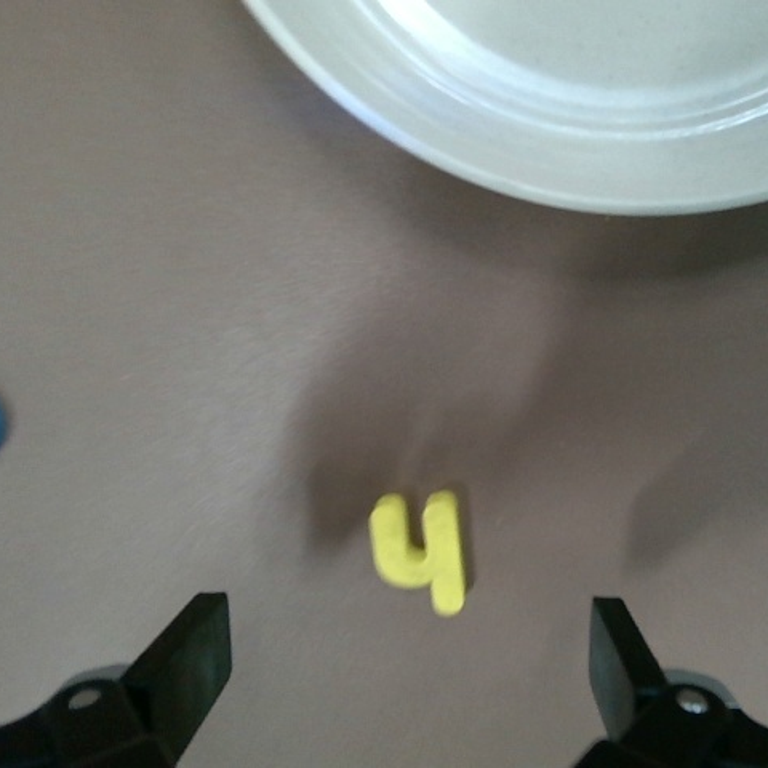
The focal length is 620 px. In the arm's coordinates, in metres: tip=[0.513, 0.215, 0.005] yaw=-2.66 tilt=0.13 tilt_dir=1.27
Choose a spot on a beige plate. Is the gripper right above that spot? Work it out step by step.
Beige plate: at (613, 98)
Going straight down, the gripper lands at: (420, 593)
Gap right in the picture ≈ 0.047 m
Gap up in the picture ≈ 0.127 m
Picture right, in the arm's axes = (cos(yaw), sin(yaw)) = (cos(-2.66), sin(-2.66)) = (-0.886, -0.463)
Picture up, in the arm's axes = (-sin(yaw), cos(yaw)) = (0.463, -0.886)
Move = gap right * picture right + gap up * picture up = 0.047 * (-0.886, -0.463) + 0.127 * (0.463, -0.886) = (0.017, -0.134) m
Target = tip + move = (0.513, 0.215) + (0.017, -0.134) = (0.530, 0.081) m
Length of the move = sqrt(0.017^2 + (-0.134)^2) = 0.135 m
Lined up (within 0.02 m)? 0.135 >= 0.02, so no
